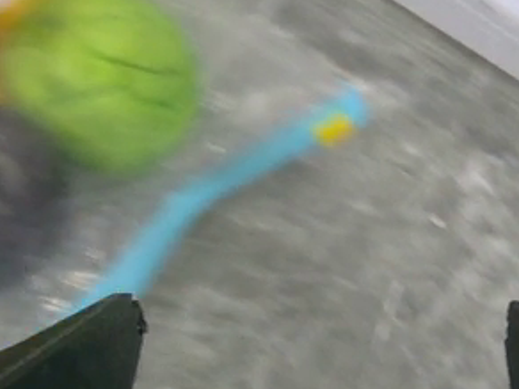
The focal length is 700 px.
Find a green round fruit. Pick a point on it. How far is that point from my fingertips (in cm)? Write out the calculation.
Where the fingertips would meet: pixel (321, 314), depth ≈ 14.9 cm
Green round fruit: pixel (96, 66), depth ≈ 22.8 cm
Ahead = object depth - fingertip depth = 22.8 - 14.9 = 7.9 cm
Right of the fingertips ≈ -7.7 cm
Down from the fingertips ≈ -7.2 cm
Straight-line distance = sqrt(ahead^2 + right^2 + down^2) = sqrt(7.9^2 + (-7.7)^2 + (-7.2)^2) = 13.2 cm
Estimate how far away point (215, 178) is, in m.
0.27
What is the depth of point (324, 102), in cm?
36.5
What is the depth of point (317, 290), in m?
0.36
